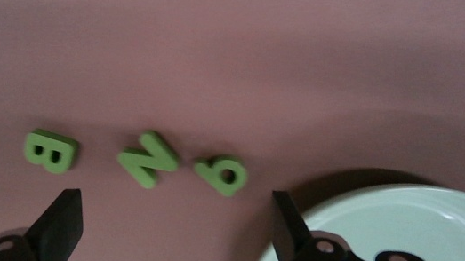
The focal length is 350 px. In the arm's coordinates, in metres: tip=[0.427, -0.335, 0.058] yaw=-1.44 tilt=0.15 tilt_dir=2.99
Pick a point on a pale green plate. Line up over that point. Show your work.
Pale green plate: at (430, 222)
Going straight down, the gripper lands at: (186, 152)
Error right in the picture ≈ 0.163 m
Error up in the picture ≈ -0.048 m
Picture right, in the arm's axes = (cos(yaw), sin(yaw)) = (cos(-1.44), sin(-1.44)) = (0.130, -0.991)
Picture up, in the arm's axes = (-sin(yaw), cos(yaw)) = (0.991, 0.130)
Move = error right · picture right + error up · picture up = 0.163 · (0.130, -0.991) + (-0.048) · (0.991, 0.130) = (-0.026, -0.168) m
New position = tip + move = (0.427, -0.335) + (-0.026, -0.168) = (0.401, -0.503) m
Length of the move = √((-0.026)² + (-0.168)²) = 0.170 m
Lined up already (within 0.02 m)? 0.170 ≥ 0.02, so no
